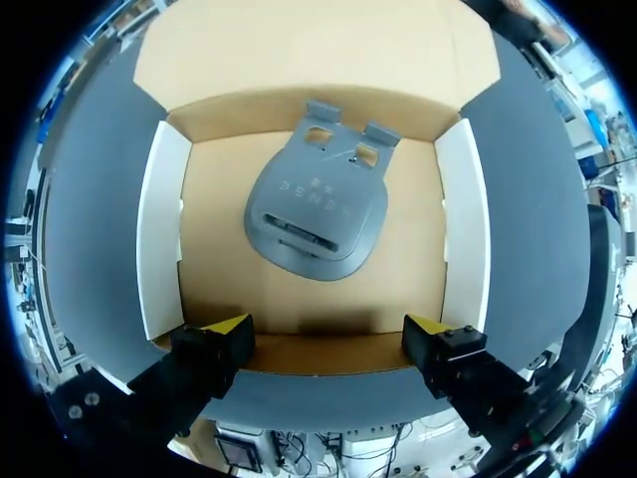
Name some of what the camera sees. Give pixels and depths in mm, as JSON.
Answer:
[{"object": "grey metal phone stand", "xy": [316, 205], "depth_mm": 114}, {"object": "folded box", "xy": [162, 239], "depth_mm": 106}]

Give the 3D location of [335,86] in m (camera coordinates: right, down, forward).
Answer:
(0.004, -0.093, 0.095)

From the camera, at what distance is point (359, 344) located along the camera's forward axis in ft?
0.39

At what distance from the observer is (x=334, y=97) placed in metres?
0.10

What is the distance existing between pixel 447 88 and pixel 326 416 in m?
0.26

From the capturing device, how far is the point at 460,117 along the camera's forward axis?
10.3 centimetres

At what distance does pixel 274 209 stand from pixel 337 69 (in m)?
0.09

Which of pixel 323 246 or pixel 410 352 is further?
pixel 323 246

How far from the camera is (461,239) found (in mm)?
117

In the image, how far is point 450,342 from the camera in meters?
0.06

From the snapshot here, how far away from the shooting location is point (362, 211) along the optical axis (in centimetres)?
11.5

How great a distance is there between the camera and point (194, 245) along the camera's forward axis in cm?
12.7

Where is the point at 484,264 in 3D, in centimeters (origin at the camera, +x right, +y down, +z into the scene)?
(9.0, 1.0, 9.7)

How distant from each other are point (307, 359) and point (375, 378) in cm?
6.6

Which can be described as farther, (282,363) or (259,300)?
(259,300)

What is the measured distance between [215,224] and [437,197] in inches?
6.19

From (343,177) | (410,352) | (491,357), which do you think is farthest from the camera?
(343,177)

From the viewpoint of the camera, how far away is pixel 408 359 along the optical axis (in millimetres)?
93
